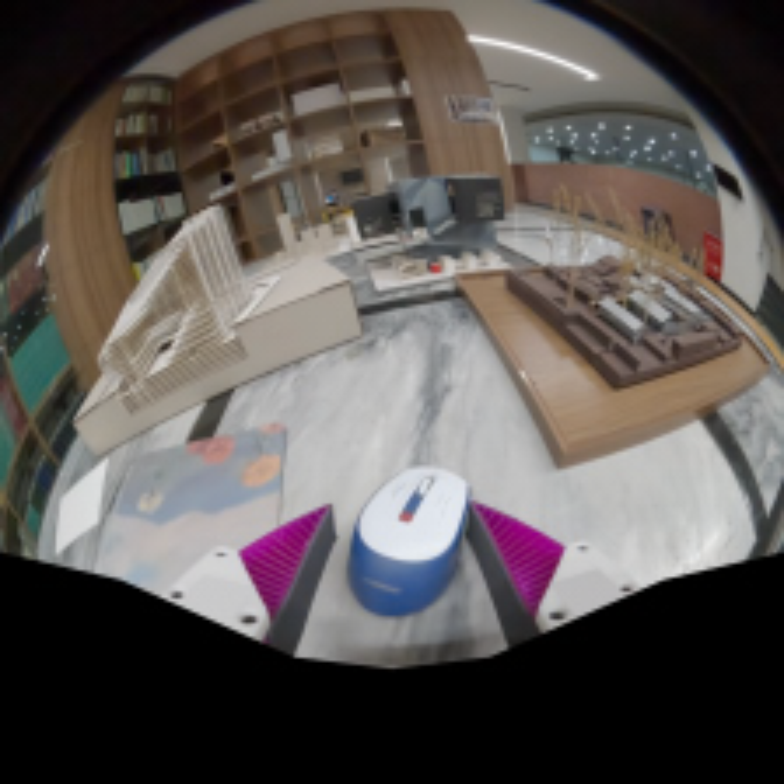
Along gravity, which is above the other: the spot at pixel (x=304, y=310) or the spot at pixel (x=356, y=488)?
spot at pixel (x=304, y=310)

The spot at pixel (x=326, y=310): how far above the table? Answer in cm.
5.8

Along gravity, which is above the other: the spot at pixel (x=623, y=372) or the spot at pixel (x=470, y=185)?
spot at pixel (x=470, y=185)

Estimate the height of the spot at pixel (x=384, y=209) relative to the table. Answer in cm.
15.2

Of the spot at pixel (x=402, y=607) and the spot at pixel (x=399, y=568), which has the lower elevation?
spot at pixel (x=402, y=607)

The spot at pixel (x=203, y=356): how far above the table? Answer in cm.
6.3

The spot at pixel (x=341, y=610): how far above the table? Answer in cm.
0.0

